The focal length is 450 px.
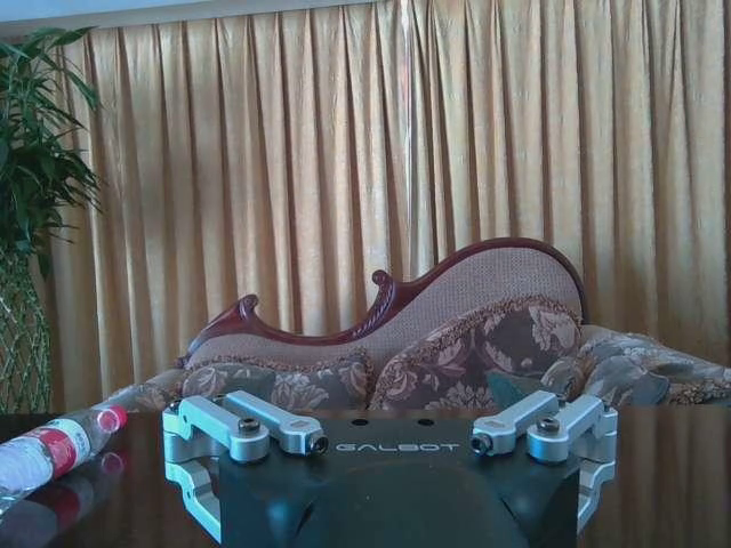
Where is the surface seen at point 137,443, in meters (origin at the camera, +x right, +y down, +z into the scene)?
(-0.297, 0.222, 0.589)

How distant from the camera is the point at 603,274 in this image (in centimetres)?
231.6

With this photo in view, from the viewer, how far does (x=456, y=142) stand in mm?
2348

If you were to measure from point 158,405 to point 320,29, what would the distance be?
200.1 centimetres

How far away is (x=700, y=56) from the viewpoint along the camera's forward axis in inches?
87.89

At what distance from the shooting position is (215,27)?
2.396 m

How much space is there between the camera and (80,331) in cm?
253.3

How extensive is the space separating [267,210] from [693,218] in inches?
87.08

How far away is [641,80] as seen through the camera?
2260 mm

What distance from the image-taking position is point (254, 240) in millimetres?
2439

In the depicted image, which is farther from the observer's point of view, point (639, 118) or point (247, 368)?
point (639, 118)

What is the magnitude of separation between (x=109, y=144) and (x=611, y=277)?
2.813 meters

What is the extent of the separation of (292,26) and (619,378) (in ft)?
7.452

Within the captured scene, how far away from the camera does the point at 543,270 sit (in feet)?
5.729

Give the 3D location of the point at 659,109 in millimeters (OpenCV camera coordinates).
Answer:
(1524, -856, 2264)

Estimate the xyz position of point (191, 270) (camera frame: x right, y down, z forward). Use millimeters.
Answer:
(-948, -36, 2495)

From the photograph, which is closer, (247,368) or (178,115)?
(247,368)

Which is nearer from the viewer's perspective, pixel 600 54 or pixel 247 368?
pixel 247 368

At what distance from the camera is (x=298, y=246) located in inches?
95.14

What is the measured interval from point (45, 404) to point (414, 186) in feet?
6.531

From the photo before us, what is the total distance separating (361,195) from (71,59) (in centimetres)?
178.6
